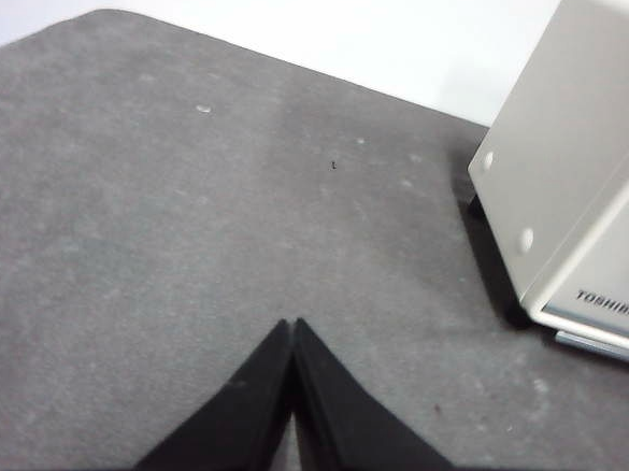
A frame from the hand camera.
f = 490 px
the oven along-axis distance ahead of gripper (centimeters): 20.1
the oven left-right relation to gripper: right
